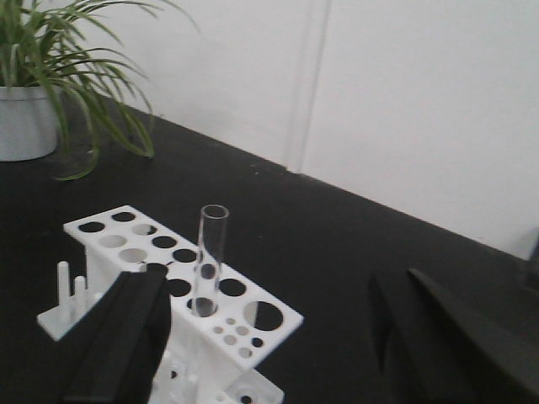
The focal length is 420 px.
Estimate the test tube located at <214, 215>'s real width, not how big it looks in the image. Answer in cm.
1.6 centimetres
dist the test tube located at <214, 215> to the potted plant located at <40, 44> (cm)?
51.9 centimetres
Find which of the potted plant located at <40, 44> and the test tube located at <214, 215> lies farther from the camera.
the potted plant
